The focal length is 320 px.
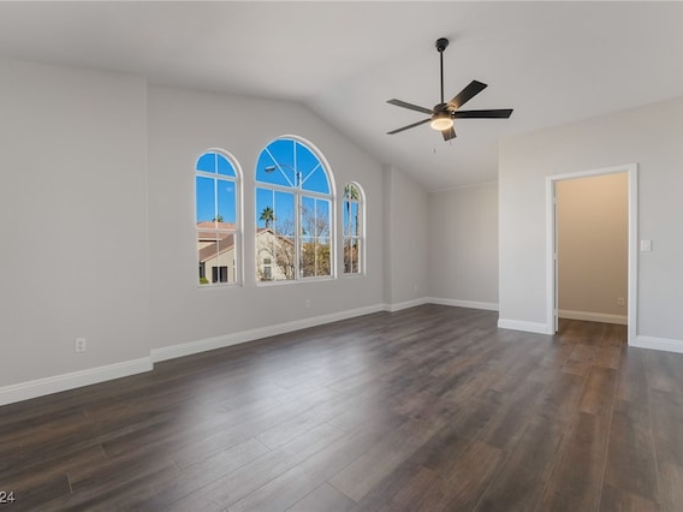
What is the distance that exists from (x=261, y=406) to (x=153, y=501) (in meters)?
1.05

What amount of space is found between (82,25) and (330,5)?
1.99m

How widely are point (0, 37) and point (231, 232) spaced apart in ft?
8.73

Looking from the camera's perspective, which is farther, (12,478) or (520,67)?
(520,67)

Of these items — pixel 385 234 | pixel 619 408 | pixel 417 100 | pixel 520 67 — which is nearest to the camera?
pixel 619 408

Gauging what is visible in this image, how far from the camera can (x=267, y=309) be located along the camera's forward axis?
15.6 feet

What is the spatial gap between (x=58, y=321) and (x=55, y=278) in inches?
15.9

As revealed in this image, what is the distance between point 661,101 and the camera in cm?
400

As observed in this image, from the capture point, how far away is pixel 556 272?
482cm

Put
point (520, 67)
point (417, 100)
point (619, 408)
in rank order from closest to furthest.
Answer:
point (619, 408) → point (520, 67) → point (417, 100)

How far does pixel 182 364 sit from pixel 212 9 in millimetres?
3428

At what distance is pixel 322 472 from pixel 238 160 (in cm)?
388

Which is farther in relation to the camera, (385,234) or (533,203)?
(385,234)

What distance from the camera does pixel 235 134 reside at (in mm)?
4382

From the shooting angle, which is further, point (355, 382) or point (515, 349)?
point (515, 349)

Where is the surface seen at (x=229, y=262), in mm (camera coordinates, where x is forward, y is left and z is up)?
(4437, 1564, -92)

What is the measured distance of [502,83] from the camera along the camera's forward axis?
156 inches

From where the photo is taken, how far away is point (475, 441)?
215 cm

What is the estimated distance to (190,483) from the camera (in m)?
1.74

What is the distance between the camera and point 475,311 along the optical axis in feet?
21.9

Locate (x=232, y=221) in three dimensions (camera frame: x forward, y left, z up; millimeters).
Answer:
(4439, 1515, 475)

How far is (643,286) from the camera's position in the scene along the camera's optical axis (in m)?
4.15

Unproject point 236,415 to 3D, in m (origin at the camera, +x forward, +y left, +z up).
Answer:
(2.48, 0.82, -1.23)
